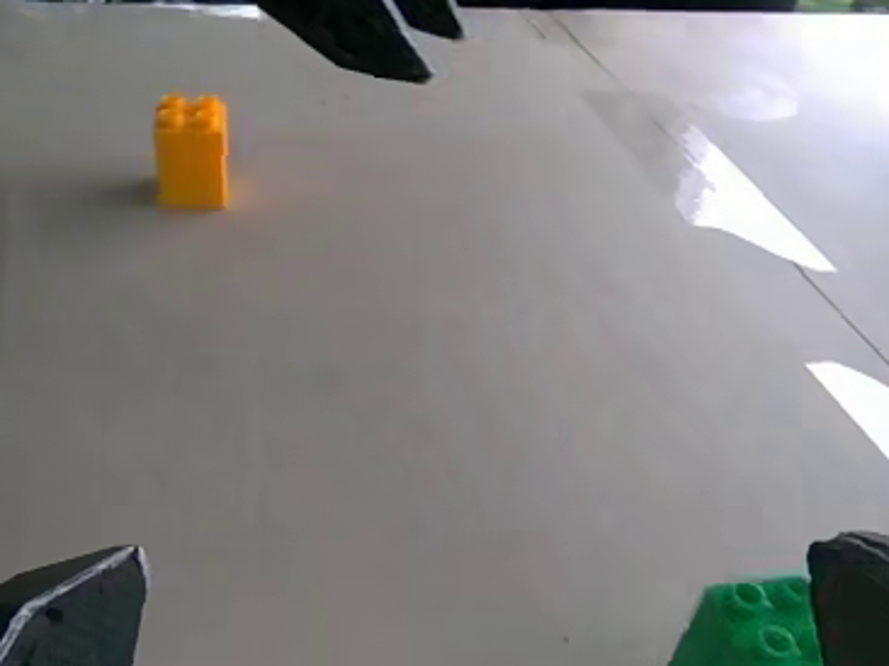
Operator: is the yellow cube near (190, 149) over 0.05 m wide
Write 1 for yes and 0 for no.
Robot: 0
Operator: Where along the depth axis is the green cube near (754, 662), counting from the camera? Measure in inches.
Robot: 9.3 in
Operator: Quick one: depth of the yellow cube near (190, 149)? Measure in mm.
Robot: 418 mm
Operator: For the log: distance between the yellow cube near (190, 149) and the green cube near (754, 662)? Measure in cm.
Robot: 31.8 cm
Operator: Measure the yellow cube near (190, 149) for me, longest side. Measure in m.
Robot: 0.049 m
